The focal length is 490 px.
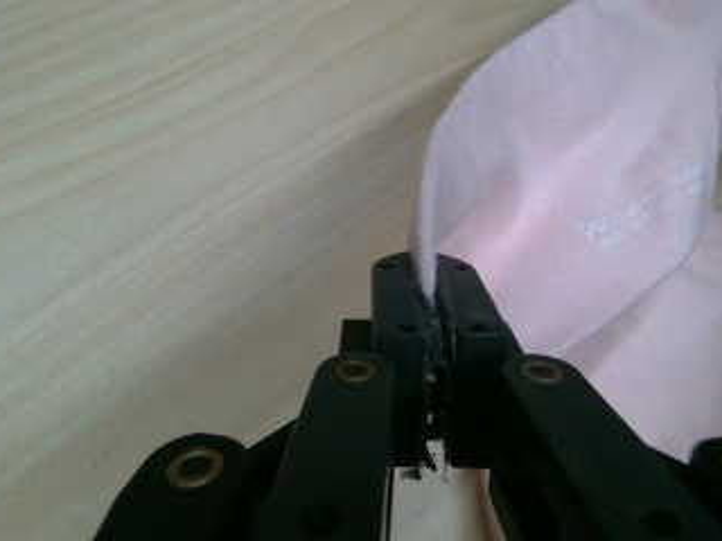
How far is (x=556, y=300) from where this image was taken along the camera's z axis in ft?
0.448

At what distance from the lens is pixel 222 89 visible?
0.552 feet

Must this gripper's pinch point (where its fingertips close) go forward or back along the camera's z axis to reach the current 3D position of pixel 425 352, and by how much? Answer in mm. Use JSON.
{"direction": "back", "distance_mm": 32}

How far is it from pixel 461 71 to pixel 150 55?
115mm

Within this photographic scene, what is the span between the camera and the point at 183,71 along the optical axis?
167 mm

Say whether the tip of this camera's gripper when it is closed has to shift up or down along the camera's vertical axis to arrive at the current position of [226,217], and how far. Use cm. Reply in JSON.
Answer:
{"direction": "up", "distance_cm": 2.4}

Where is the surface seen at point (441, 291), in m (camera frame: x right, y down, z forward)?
(0.015, 0.004, 0.092)

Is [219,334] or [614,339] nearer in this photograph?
[219,334]

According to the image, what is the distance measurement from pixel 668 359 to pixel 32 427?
0.199 m

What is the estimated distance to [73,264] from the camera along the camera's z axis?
5.54 inches

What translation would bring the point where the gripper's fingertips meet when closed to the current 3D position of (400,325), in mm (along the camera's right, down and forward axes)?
(-7, 2, -31)

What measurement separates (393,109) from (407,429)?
13.3 centimetres

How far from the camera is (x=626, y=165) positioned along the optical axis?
0.466ft

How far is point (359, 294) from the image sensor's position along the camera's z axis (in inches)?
6.18

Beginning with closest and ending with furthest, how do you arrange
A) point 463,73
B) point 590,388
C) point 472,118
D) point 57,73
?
point 590,388
point 472,118
point 57,73
point 463,73

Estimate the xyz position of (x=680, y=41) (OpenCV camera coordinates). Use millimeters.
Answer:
(102, -73, 151)

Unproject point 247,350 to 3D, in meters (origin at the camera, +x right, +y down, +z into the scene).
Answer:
(-0.033, 0.023, 0.144)

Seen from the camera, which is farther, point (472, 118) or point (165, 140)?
point (165, 140)

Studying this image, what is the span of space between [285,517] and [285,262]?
0.362ft

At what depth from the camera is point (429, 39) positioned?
196mm

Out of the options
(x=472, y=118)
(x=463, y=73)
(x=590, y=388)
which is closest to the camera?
(x=590, y=388)

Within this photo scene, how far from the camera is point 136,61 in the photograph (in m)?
0.164

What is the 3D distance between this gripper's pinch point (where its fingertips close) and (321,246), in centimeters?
5.5

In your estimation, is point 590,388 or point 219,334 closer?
point 590,388

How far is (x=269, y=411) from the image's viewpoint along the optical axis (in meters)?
0.140
